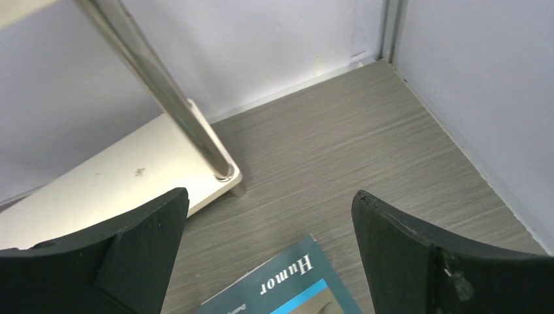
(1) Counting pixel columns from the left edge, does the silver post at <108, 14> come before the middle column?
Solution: Yes
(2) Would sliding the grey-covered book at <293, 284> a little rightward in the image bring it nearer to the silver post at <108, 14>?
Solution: No
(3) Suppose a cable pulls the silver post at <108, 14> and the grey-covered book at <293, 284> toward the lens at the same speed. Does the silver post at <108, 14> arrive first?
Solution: Yes
